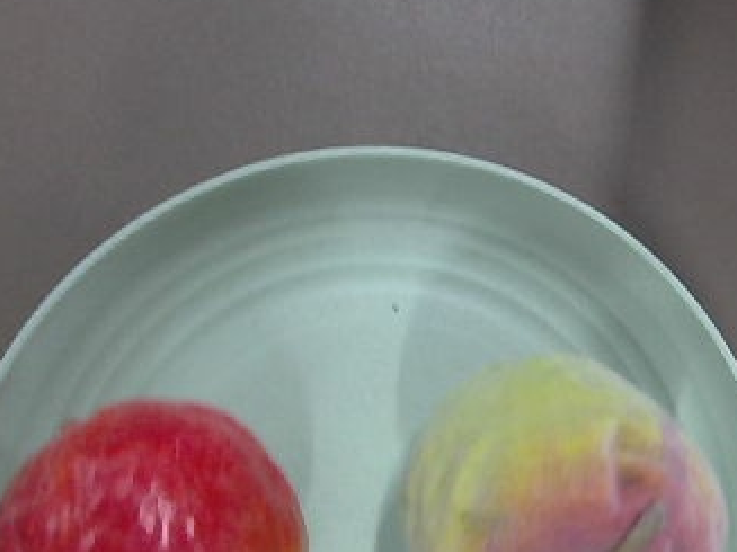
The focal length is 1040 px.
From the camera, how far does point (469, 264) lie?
0.316m

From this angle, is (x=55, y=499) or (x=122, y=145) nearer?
(x=55, y=499)

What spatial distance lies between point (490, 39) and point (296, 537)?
16.4cm

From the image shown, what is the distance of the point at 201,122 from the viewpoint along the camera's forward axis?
0.322m

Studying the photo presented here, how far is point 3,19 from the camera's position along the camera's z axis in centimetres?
32.2

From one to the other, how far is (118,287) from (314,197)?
0.197 ft

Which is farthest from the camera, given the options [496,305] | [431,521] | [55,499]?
[496,305]

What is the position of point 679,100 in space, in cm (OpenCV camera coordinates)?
(10.1, -5.7, 32.9)

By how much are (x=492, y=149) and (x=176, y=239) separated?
10.1 cm

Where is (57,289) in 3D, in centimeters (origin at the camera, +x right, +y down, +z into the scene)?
(-8.3, 0.3, 28.7)

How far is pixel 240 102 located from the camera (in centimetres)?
32.3

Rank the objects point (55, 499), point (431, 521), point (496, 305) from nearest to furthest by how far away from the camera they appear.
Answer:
point (55, 499)
point (431, 521)
point (496, 305)

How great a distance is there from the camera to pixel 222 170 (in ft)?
1.054

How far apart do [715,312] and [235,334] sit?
150mm

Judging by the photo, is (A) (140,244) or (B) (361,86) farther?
(B) (361,86)

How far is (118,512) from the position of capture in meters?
0.241

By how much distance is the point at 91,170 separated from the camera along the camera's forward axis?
319 millimetres

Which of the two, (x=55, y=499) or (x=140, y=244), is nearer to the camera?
(x=55, y=499)

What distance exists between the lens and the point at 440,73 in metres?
0.327

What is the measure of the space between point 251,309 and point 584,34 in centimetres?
13.8

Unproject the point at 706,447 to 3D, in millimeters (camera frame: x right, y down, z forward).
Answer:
(100, 51, 305)

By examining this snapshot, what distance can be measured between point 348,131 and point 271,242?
0.045 m

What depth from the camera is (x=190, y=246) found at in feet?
0.984
